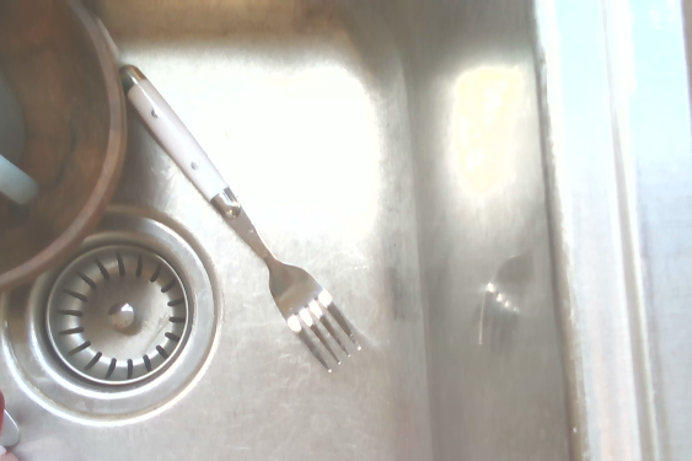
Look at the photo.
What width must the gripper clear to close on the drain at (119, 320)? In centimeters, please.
Looks like 7.8 centimeters.
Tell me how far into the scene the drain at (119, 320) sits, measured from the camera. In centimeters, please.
Its depth is about 41.4 centimeters.
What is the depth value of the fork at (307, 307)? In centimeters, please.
40.6 centimeters or so.
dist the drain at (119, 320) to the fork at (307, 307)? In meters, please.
I get 0.105 meters.
